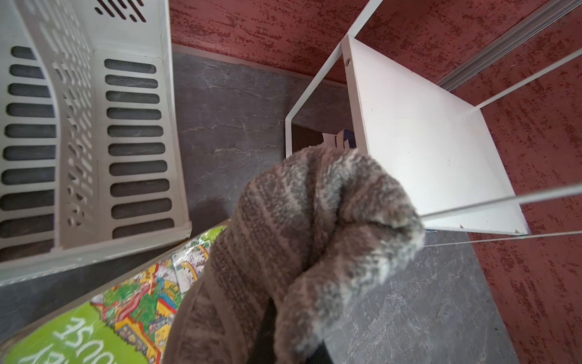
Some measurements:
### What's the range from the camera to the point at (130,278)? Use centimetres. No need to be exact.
18 centimetres

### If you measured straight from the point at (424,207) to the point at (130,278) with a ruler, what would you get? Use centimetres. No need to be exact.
28 centimetres

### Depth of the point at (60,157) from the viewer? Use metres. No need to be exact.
0.16 metres

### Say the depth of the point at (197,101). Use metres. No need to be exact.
0.31 metres

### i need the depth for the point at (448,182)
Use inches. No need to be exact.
9 inches

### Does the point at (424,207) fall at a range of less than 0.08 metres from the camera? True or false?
false

